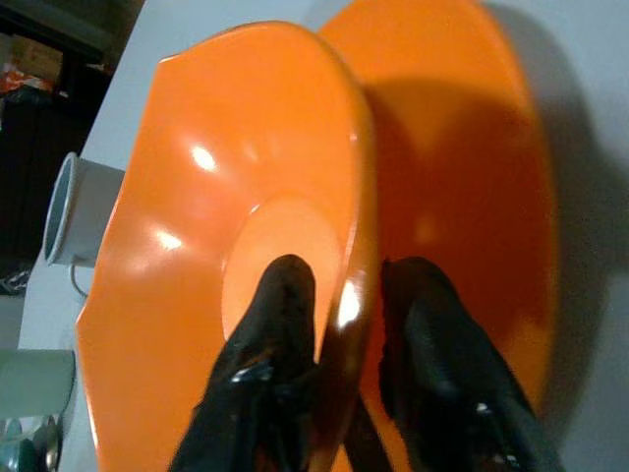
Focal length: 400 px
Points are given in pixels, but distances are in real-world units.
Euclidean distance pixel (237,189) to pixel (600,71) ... 14 centimetres
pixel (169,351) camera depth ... 20 centimetres
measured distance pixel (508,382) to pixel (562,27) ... 10 centimetres
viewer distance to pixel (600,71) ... 10 centimetres
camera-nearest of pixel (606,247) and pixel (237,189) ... Pixel (606,247)
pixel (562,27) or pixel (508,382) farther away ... Pixel (562,27)
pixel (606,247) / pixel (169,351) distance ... 19 centimetres
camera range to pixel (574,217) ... 10 centimetres
